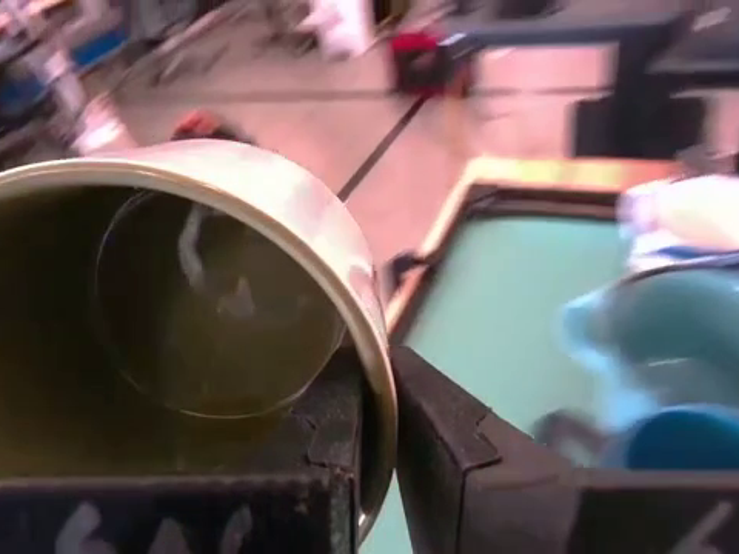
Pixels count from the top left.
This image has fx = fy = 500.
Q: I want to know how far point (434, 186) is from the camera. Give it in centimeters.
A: 237.5 centimeters
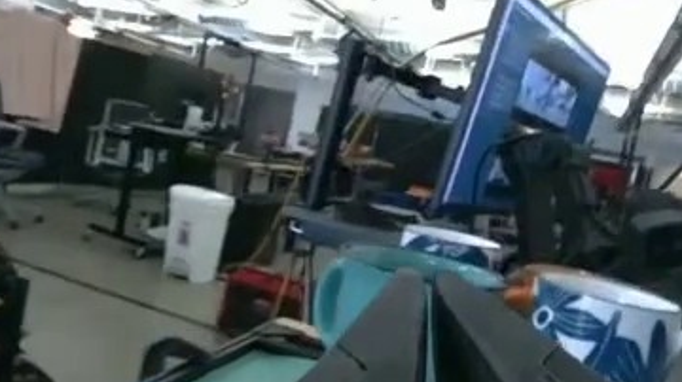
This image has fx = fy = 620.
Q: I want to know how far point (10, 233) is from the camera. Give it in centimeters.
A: 435.6 centimeters
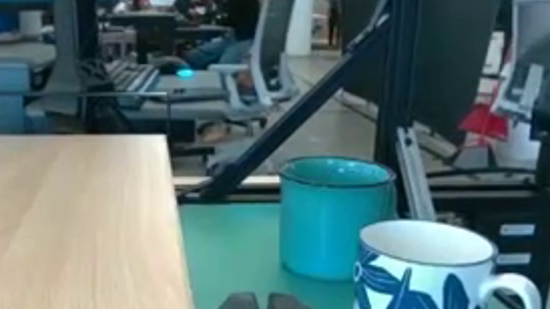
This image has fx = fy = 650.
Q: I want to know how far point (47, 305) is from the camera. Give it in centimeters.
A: 21.6 centimeters
